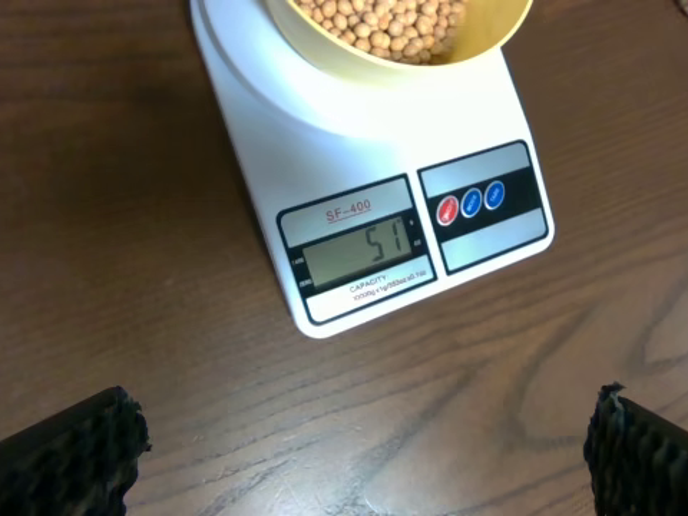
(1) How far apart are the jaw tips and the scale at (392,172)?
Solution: 5.9 inches away.
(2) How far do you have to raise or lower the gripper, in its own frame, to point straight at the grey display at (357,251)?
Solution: Shift 0.9 inches down.
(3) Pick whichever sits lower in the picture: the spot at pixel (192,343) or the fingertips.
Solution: In the picture, the fingertips appear lower than the spot at pixel (192,343).
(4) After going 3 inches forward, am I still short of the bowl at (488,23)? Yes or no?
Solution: yes
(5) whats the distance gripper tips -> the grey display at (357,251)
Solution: It measures 5.1 inches.
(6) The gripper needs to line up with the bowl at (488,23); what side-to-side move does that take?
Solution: That's 2.1 inches right.
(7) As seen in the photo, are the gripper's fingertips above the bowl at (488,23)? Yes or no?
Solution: No.
